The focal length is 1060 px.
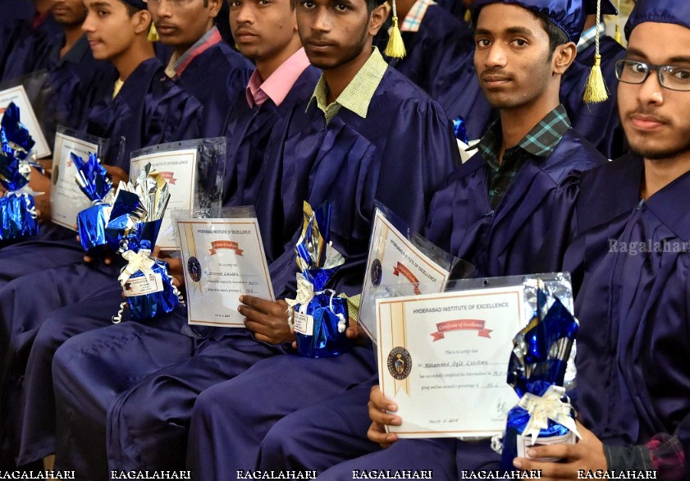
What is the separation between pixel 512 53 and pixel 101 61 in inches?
101

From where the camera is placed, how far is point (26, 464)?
11.7ft

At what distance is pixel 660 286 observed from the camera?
2.21 m

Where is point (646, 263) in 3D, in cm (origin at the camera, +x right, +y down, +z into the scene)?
(64, 5, 226)

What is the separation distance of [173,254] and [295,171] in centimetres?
60

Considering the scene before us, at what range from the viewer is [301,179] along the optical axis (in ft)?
10.7

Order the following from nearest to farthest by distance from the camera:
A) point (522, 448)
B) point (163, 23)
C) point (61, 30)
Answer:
1. point (522, 448)
2. point (163, 23)
3. point (61, 30)

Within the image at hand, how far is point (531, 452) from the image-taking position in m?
2.03

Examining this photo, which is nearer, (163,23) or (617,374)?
(617,374)

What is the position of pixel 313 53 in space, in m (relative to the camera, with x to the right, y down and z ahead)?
(-0.09, -0.56, 3.21)

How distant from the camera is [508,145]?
282cm

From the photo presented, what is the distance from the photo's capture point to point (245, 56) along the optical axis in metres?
3.82

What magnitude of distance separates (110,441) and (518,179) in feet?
4.29

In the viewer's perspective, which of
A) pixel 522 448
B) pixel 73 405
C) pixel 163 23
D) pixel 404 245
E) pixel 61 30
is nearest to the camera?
pixel 522 448

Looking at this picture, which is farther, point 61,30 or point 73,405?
point 61,30

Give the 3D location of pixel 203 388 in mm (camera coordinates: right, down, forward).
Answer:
(-387, 403, 2898)

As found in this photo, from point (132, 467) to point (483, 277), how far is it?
1087mm

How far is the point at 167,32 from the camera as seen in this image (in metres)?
4.16

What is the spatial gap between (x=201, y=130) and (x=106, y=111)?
0.61 metres

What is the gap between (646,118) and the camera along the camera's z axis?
7.41 ft

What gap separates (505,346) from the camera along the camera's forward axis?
213 cm

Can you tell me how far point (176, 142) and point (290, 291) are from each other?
2.24 ft
